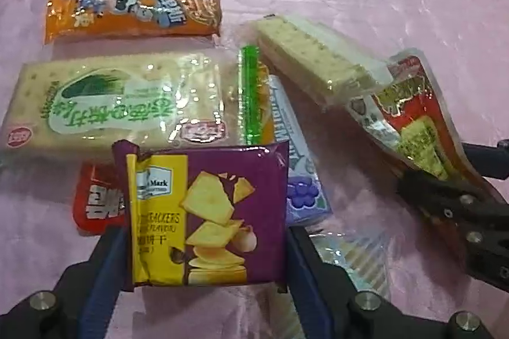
Quick check: width of the purple cracker packet seen at (205,214)? No need to be exact. -> 5 cm
What is the depth value of the red packet seen at (98,195)? No need to be exact. -> 16 cm
